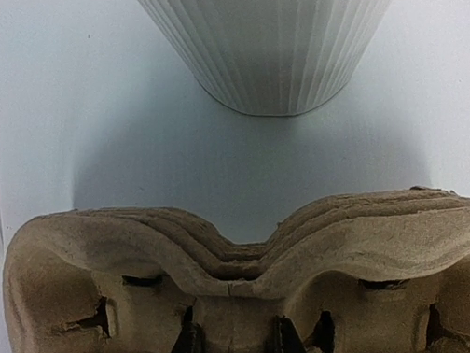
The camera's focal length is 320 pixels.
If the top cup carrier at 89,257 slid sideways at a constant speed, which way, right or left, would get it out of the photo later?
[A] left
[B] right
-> B
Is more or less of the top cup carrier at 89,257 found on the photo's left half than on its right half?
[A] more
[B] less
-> A
